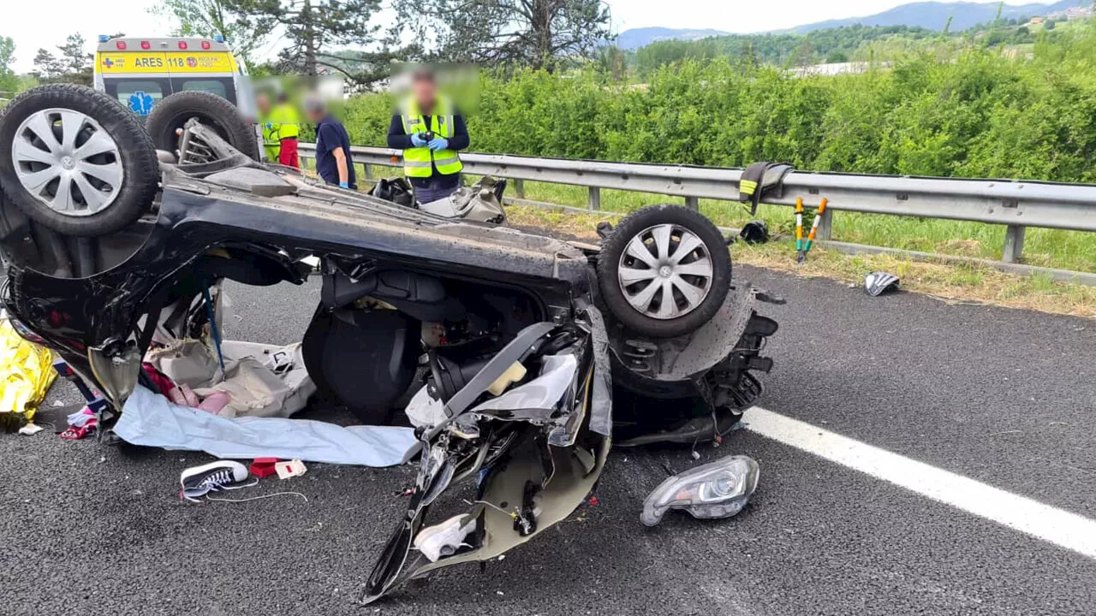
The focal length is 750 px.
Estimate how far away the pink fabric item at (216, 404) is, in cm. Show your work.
Edges: (199, 402), (229, 402)
Real span ≈ 14.8 cm
Apparent span = 229 − 199 = 30 px
Distance = focal length × real span ÷ apparent span = 750 × 14.8 ÷ 30 = 370.0 cm
